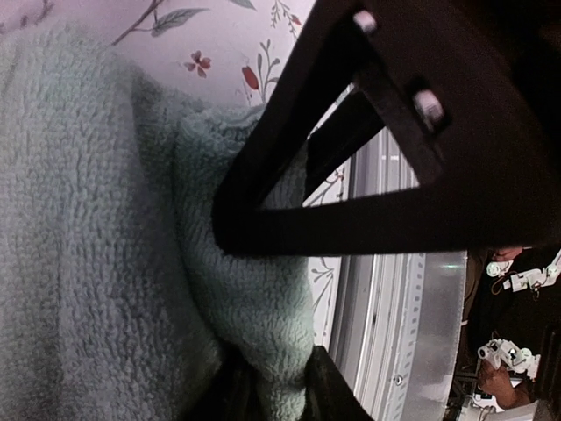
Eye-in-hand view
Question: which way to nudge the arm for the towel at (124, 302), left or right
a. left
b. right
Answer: a.

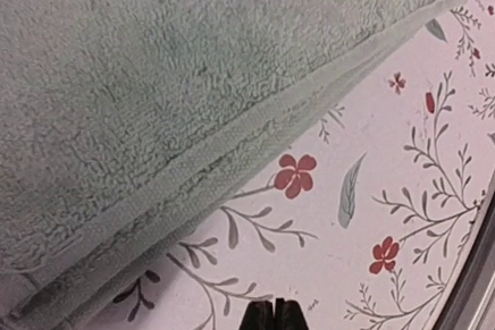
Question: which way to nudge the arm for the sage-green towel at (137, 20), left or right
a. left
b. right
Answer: a.

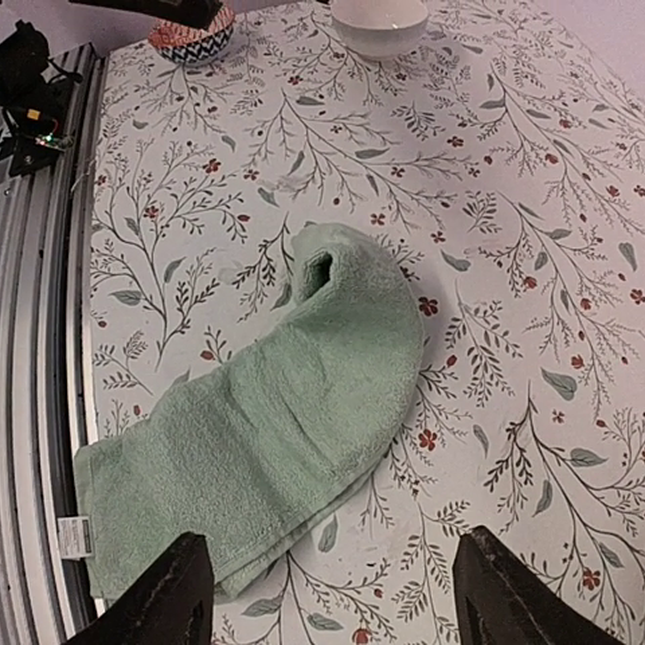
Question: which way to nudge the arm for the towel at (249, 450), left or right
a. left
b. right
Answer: a.

